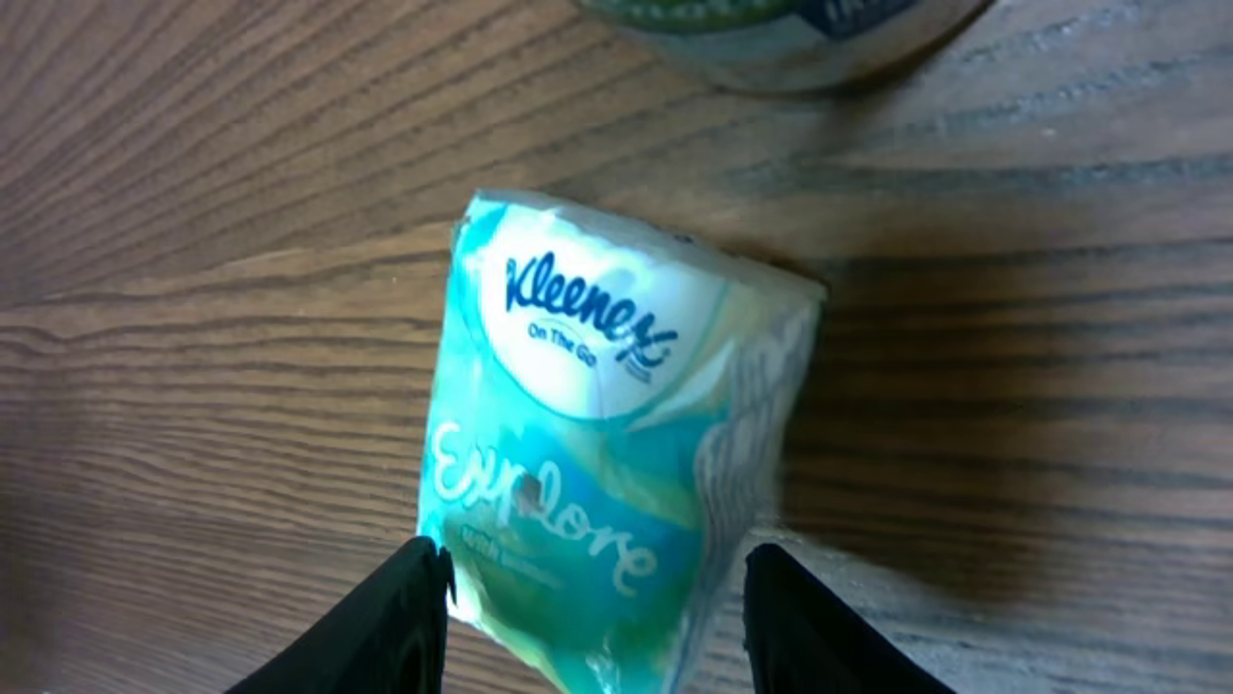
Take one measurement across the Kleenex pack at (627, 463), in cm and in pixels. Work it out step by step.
True span ~ 5.3 cm
Edge pixels: (432, 403), (758, 504)
Apparent span = sqrt((758 - 432)**2 + (504 - 403)**2) = 341 px
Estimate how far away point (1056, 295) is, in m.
0.088
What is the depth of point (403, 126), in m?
0.134
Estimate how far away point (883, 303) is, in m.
0.098
